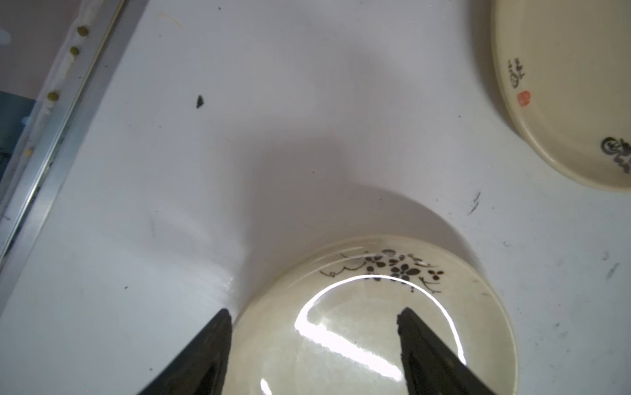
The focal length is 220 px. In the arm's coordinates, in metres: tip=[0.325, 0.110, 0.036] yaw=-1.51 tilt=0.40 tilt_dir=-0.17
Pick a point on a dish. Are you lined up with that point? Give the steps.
Dish: pixel (316, 340)
Going straight down, the gripper lands at: (310, 292)
Offset right in the image ≈ 0.003 m
Offset up in the image ≈ -0.028 m
Image right, in the arm's axes = (cos(yaw), sin(yaw)) = (cos(-1.51), sin(-1.51)) = (0.061, -0.998)
Image up, in the arm's axes = (-sin(yaw), cos(yaw)) = (0.998, 0.061)
Move = offset right × image right + offset up × image up = 0.003 × (0.061, -0.998) + (-0.028) × (0.998, 0.061) = (-0.028, -0.005) m
Goal = tip + move = (0.325, 0.110) + (-0.028, -0.005) = (0.297, 0.105) m
Distance to move = √((-0.028)² + (-0.005)²) = 0.028 m
Lined up (within 0.02 m)? 0.028 ≥ 0.02, so no
